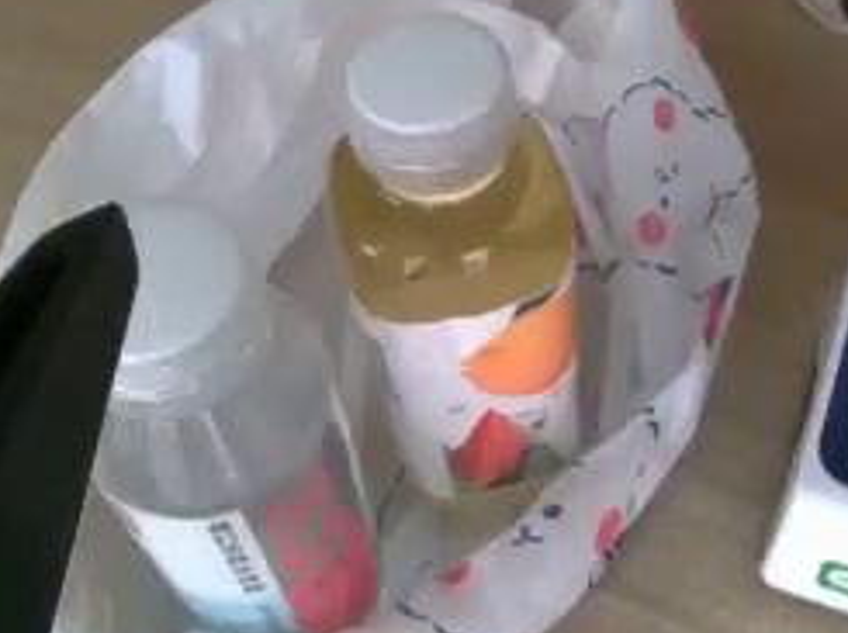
A gripper closing on the bottle at x=444, y=178 needs an opening of about 2.2 inches.
